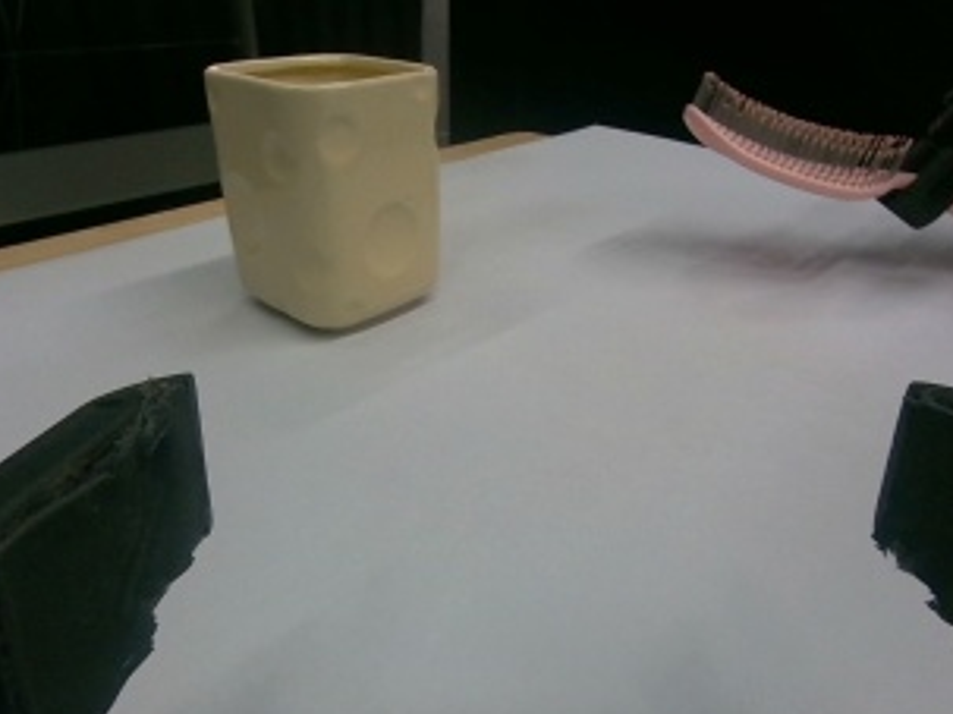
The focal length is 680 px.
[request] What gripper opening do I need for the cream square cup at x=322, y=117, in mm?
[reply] 97
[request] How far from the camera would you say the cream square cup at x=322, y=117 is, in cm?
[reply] 26.3
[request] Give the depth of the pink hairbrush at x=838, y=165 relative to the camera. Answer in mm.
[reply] 368
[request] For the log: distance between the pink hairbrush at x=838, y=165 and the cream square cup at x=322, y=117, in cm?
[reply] 27.7
